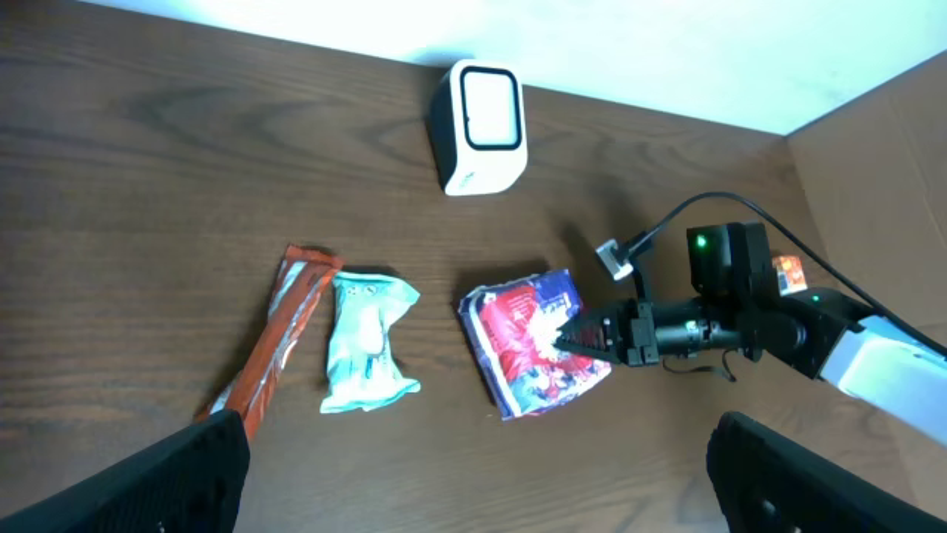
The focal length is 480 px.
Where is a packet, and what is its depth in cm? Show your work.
Pixel: (376, 296)
Opposite edges: (369, 409), (377, 276)
Size in the image = √((377 - 369)² + (409 - 276)²) = 133 px
Real size ≈ 11.4 cm
Distance from the camera = focal length · real size / size in the image = 480 · 11.4 / 133 = 41.1 cm
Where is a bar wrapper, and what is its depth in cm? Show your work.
Pixel: (514, 313)
Opposite edges: (509, 282), (561, 405)
Size in the image = √((561 - 509)² + (405 - 282)²) = 134 px
Real size ≈ 12.9 cm
Distance from the camera = focal length · real size / size in the image = 480 · 12.9 / 134 = 46.2 cm
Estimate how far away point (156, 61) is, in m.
0.423
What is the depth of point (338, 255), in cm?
45.2
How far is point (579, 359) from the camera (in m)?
0.482
